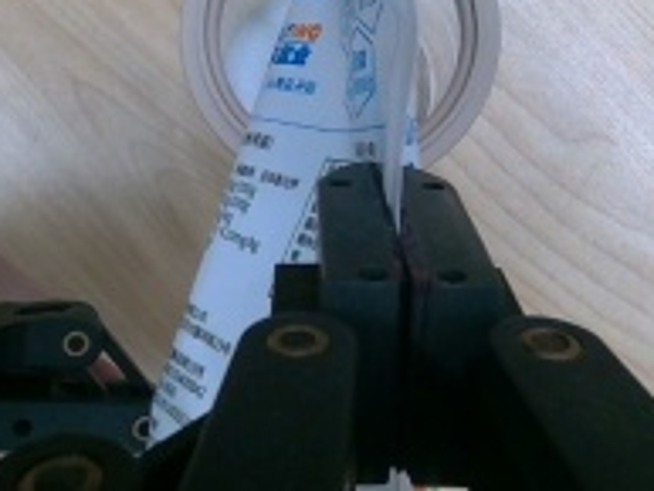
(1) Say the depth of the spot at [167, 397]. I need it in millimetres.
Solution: It's about 158 mm away.
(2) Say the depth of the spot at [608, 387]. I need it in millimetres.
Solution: It's about 68 mm away.
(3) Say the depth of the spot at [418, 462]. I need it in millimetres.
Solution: It's about 87 mm away.
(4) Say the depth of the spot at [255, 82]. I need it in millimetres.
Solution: It's about 186 mm away.
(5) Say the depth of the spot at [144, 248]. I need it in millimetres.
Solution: It's about 273 mm away.
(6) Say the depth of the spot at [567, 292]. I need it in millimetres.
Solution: It's about 279 mm away.
